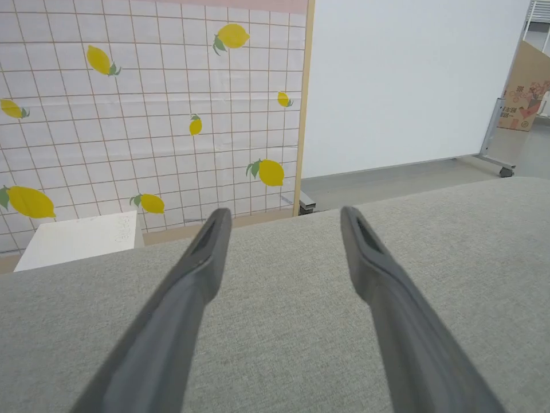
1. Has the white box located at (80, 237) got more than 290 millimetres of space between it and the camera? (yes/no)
Yes
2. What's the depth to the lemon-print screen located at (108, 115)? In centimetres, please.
Approximately 55.9 centimetres
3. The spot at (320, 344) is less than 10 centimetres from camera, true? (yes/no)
No
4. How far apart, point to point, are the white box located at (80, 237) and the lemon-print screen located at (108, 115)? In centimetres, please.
Approximately 26.3 centimetres
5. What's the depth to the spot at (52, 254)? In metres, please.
Approximately 0.542 metres
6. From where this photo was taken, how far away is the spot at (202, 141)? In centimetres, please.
Approximately 65.6 centimetres
